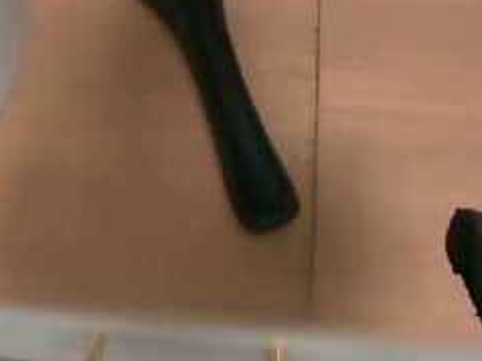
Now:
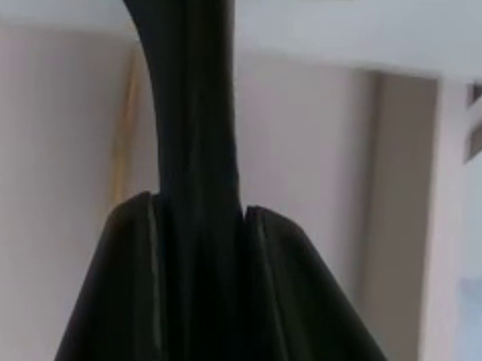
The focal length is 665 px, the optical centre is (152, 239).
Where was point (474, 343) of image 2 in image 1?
out of view
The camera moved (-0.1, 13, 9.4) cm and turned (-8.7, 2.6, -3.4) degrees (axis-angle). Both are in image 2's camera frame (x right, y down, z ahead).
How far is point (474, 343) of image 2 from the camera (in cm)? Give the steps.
Same point in image 1: out of view, so can't triangulate
Depth: about 85.3 cm
